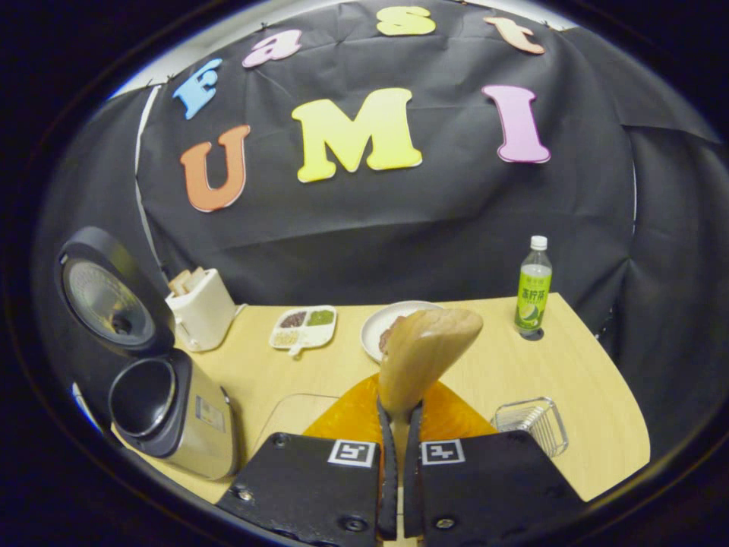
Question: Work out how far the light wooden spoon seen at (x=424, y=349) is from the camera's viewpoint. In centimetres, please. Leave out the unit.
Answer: 8

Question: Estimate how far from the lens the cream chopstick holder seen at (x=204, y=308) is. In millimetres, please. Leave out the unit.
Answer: 522

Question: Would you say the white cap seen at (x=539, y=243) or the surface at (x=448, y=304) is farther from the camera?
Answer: surface at (x=448, y=304)

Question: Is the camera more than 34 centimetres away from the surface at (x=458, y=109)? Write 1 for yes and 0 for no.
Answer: 1

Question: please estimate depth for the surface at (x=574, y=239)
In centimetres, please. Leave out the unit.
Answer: 56

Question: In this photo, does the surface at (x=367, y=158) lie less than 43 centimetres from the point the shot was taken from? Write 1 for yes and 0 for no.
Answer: 0

